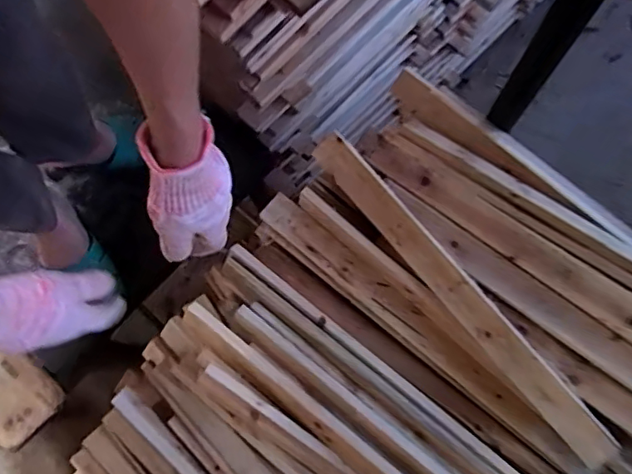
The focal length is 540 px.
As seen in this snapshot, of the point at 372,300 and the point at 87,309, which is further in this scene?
the point at 372,300

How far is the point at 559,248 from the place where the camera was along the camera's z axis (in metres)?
0.65

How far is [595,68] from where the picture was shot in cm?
163.1

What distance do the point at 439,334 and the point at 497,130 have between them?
293 mm

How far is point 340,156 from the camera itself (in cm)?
66.0

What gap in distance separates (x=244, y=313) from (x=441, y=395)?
27.3 centimetres

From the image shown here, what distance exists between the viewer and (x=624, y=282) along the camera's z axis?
63.2 centimetres

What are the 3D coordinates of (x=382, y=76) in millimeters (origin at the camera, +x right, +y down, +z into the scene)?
(136, -331, 1108)

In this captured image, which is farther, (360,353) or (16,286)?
(360,353)

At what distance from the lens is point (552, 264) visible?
0.62m

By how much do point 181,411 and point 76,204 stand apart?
0.40 metres

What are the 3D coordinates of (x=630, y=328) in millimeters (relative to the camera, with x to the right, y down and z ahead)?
(356, 104, 590)

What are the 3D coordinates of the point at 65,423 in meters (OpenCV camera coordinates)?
(-0.653, 0.488, 1.471)

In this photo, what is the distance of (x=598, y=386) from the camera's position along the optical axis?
1.969ft

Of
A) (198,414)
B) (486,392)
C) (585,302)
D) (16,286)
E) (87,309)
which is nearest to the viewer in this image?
(16,286)

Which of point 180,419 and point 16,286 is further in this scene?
point 180,419

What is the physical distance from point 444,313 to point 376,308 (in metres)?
0.09

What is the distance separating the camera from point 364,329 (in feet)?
2.32

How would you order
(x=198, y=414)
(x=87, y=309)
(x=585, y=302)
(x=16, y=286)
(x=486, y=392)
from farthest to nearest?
(x=198, y=414), (x=486, y=392), (x=585, y=302), (x=87, y=309), (x=16, y=286)

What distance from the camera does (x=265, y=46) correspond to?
0.69 meters

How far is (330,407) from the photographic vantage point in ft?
2.19

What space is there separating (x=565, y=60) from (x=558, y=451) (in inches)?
54.70

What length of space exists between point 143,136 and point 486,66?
57.41 inches
